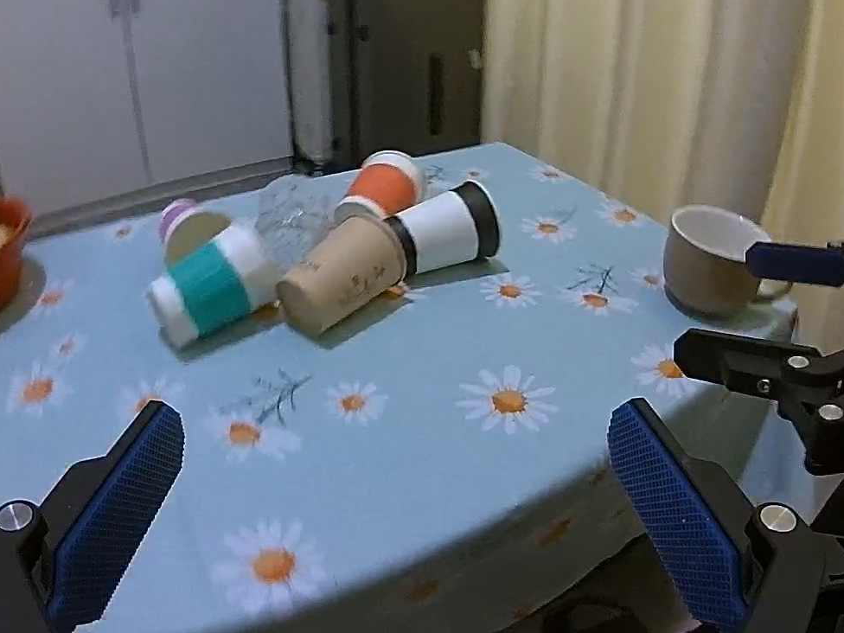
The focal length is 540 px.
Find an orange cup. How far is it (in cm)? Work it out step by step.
Position in the image: (389, 184)
Endpoints: (349, 187), (425, 180)
Size in pixels = √((425 − 349)² + (187 − 180)²) = 76 px
Real size ≈ 8.0 cm
Distance = focal length × real size ÷ size in pixels = 540 × 8.0 ÷ 76 = 56.8 cm
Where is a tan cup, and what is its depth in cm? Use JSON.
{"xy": [725, 282], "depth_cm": 38.1}
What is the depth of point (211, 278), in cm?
37.7
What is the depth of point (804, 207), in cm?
76.6
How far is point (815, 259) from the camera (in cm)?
19.8
